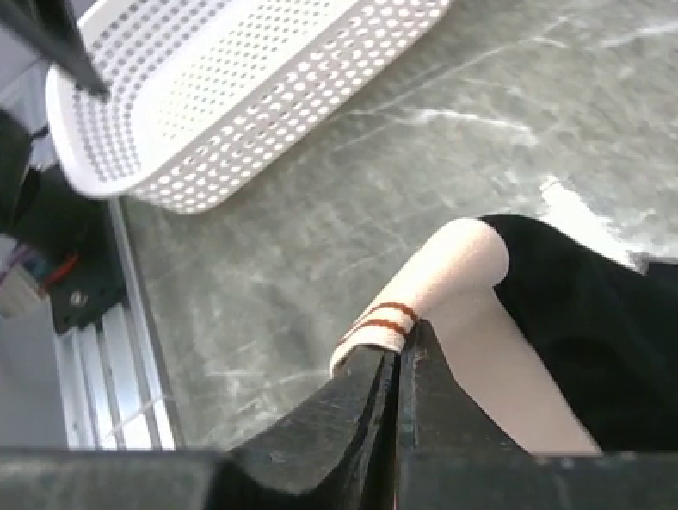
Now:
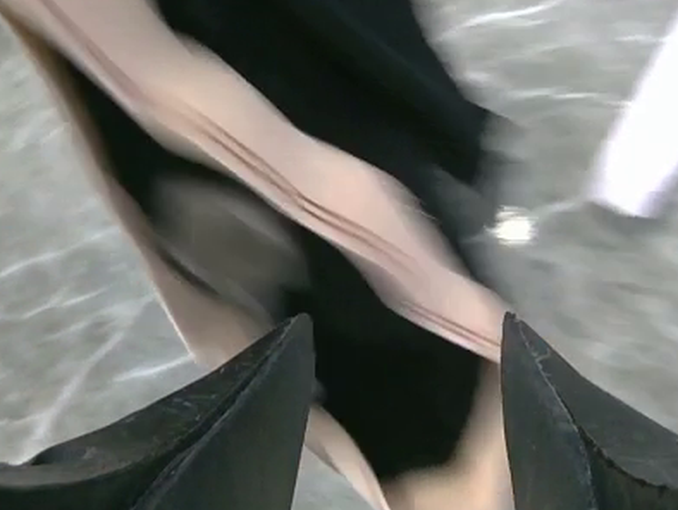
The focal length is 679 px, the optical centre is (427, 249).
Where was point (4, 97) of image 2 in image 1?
[314, 231]
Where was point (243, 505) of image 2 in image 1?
on the gripper
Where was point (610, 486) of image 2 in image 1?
on the gripper
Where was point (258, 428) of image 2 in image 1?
on the gripper
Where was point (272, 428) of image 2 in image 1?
on the gripper
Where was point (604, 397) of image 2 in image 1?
on the gripper
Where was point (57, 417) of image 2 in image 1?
out of view
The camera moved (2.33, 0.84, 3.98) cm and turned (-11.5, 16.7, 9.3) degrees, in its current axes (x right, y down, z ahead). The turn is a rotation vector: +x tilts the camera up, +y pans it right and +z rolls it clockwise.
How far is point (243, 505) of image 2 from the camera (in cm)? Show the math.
Match in image 1: it moves with the camera, so can't triangulate
Depth by eye ≈ 9.6 cm
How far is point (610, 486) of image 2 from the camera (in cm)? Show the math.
Match in image 1: it moves with the camera, so can't triangulate
Depth by eye ≈ 6.0 cm
